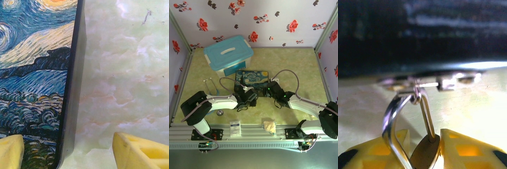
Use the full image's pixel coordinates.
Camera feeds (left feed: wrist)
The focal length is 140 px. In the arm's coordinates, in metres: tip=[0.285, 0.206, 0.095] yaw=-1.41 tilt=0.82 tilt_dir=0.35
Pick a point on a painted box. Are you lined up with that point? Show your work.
Painted box: pixel (1, 69)
Going straight down, the gripper lands at: (68, 140)
Error right in the picture ≈ -0.054 m
Error up in the picture ≈ 0.055 m
Picture right, in the arm's axes = (cos(yaw), sin(yaw)) = (cos(-1.41), sin(-1.41)) = (0.160, -0.987)
Picture up, in the arm's axes = (-sin(yaw), cos(yaw)) = (0.987, 0.160)
Move = error right × picture right + error up × picture up = -0.054 × (0.160, -0.987) + 0.055 × (0.987, 0.160) = (0.046, 0.062) m
Goal = tip + move = (0.285, 0.206) + (0.046, 0.062) = (0.331, 0.268) m
Distance to move = √(0.046² + 0.062²) = 0.077 m
Lined up (within 0.02 m)? 0.077 ≥ 0.02, so no
